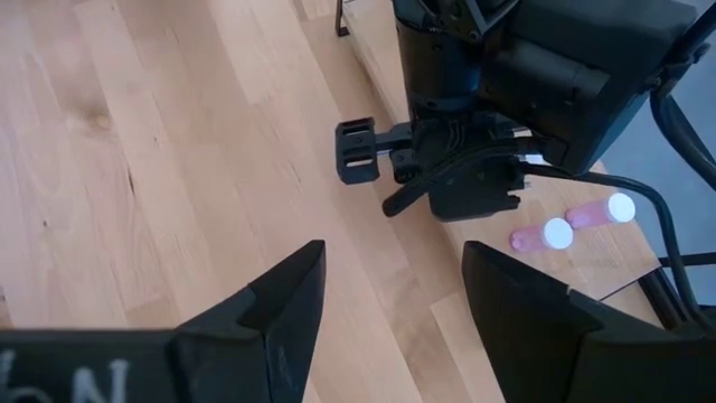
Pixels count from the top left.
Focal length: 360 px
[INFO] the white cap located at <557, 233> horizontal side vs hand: right
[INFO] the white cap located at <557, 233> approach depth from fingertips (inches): 7
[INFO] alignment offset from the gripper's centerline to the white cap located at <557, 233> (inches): right 6, then down 3
